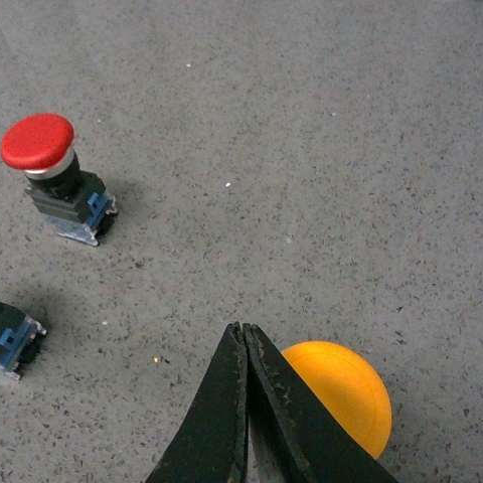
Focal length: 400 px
width of the red-capped button at pixel x=37, y=141?
0.035 m
Which is closer to where the photo was taken from, the yellow cap at pixel x=339, y=376 or the red-capped button at pixel x=37, y=141?
the yellow cap
